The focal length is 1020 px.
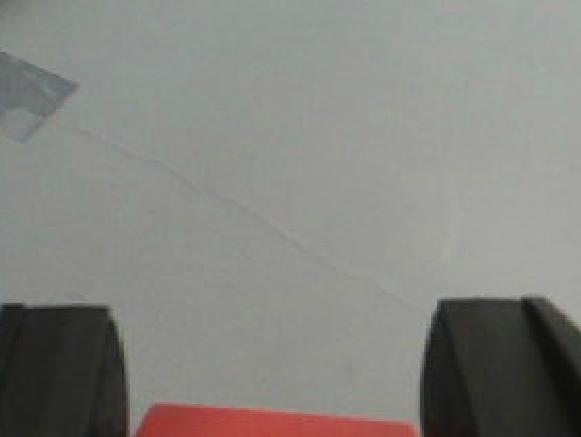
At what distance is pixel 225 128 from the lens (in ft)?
4.76

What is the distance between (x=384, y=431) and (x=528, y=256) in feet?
4.11

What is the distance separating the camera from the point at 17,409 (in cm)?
10.5

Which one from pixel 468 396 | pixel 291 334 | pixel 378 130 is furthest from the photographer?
pixel 378 130

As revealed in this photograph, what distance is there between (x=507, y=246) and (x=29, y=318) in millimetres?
1253

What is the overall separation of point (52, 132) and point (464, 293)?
0.62 m

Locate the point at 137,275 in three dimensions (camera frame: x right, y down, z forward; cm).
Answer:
(-20.1, 7.3, 134.6)

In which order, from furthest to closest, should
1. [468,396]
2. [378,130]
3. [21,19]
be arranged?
[21,19]
[378,130]
[468,396]

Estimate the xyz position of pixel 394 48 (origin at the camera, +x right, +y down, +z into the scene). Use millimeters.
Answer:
(158, -258, 1526)

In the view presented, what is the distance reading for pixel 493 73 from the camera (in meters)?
1.49

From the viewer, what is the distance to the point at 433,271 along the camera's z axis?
133.3 cm

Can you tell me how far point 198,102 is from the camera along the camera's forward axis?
1479 millimetres

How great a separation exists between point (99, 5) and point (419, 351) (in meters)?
0.73

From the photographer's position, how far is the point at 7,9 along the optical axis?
161.5 centimetres

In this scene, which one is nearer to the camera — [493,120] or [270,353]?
[270,353]

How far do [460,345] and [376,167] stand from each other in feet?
4.28

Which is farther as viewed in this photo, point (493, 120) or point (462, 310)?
point (493, 120)

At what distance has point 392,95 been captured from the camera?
57.67 inches

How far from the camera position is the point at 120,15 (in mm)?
1573

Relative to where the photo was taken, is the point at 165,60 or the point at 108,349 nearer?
the point at 108,349

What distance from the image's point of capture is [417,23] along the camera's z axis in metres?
1.52

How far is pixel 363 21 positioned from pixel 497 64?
0.23 m

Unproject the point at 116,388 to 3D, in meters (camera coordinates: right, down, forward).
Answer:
(-0.020, 0.019, 0.118)
